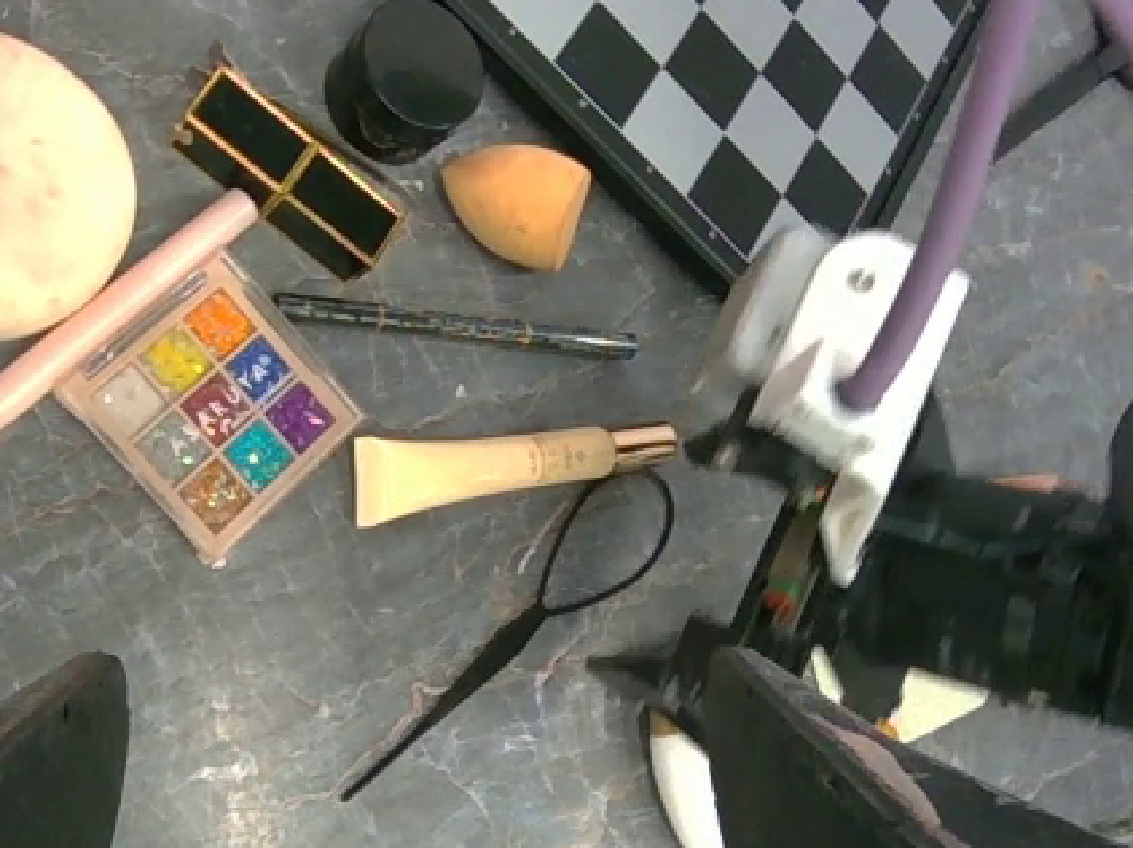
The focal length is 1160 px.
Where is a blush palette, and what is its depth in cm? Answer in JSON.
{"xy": [205, 395], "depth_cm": 35.9}
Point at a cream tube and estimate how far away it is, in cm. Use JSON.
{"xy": [412, 476], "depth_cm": 38.2}
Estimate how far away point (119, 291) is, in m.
0.345
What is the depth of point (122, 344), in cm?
34.9
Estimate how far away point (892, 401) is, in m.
0.247
